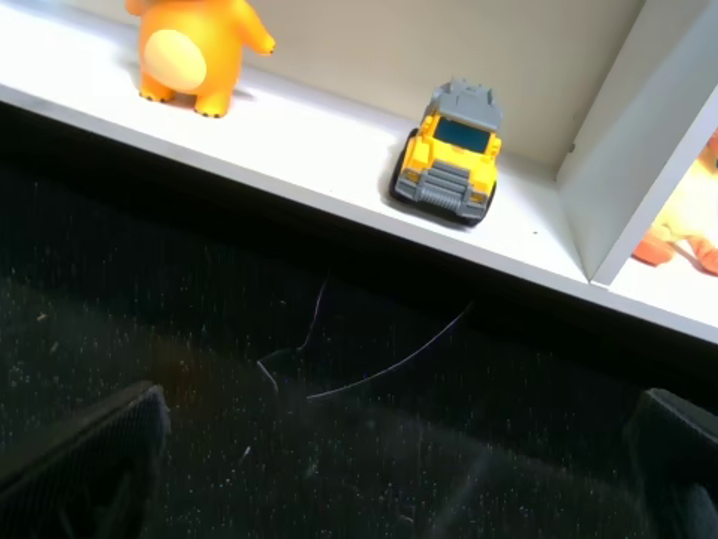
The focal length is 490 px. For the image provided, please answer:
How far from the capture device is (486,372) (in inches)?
13.55

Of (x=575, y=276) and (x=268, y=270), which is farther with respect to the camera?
(x=268, y=270)

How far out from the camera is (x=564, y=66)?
1.326 feet

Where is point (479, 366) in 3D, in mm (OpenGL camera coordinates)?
(87, -69, -347)

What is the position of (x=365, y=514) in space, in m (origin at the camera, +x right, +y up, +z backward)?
(0.004, -0.121, -0.238)

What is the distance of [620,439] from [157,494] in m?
0.287

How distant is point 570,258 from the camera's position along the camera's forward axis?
1.043 feet

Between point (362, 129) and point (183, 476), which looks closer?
point (183, 476)

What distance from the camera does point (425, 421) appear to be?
295mm

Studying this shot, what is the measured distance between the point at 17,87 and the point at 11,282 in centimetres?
12.5

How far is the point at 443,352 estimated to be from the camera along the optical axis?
0.349 m

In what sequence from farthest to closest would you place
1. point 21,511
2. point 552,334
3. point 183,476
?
point 552,334
point 183,476
point 21,511

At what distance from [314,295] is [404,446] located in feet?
0.439

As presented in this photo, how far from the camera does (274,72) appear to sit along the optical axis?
18.31 inches

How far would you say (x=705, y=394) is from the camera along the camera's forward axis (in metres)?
0.388

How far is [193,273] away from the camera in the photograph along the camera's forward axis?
0.350 m

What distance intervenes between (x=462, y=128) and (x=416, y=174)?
1.54 inches

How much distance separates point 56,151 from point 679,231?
20.42 inches

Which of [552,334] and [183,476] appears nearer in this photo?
[183,476]

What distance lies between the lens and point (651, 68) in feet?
1.028

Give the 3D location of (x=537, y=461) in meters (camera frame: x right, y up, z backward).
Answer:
(0.109, -0.117, -0.290)

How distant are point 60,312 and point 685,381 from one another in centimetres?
47.0

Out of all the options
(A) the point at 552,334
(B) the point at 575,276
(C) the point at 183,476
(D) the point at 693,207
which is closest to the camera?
(C) the point at 183,476
